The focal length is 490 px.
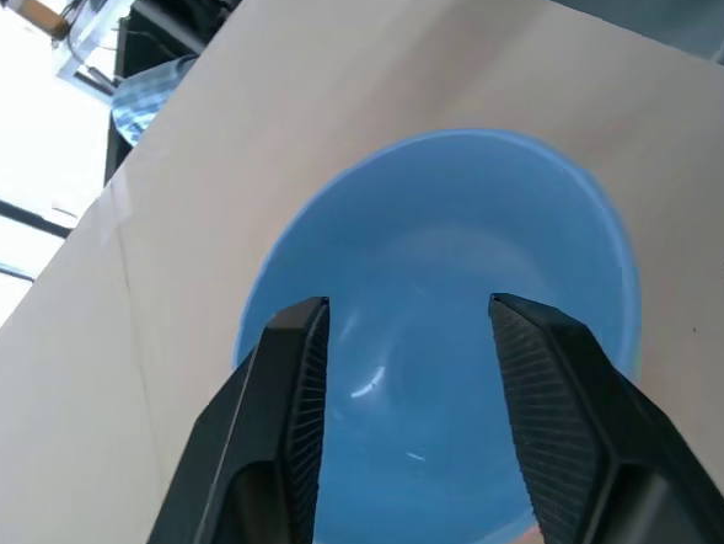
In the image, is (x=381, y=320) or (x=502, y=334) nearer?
(x=502, y=334)

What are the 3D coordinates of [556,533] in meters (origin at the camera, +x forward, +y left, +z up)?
(0.069, -0.028, -0.038)

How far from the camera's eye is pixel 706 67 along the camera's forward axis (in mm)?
207

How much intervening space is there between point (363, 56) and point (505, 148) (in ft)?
0.869

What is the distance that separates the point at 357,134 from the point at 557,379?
0.979 ft

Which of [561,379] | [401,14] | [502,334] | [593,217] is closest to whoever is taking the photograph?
[561,379]

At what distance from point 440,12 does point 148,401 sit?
366mm

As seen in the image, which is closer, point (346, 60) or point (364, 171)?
point (364, 171)

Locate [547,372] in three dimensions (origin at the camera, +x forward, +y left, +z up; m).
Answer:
(0.071, -0.028, -0.015)

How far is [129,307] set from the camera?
0.468 m

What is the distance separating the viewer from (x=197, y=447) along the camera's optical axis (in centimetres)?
6.4

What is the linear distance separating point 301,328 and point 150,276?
1.414 ft

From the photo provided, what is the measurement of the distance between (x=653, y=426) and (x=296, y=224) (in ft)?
0.482

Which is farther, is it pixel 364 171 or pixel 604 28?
pixel 604 28

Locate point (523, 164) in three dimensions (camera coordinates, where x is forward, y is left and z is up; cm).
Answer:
(14.8, -5.0, 3.3)

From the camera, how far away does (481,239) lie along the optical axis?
0.183 metres

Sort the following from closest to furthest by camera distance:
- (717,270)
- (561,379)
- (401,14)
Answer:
(561,379) < (717,270) < (401,14)

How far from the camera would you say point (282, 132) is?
0.405 meters

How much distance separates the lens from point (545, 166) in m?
0.140

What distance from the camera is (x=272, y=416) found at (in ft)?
0.211

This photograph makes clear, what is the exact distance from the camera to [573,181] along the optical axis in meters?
0.132

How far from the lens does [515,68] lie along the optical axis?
27.5cm

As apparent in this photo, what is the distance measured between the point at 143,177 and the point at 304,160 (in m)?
0.299
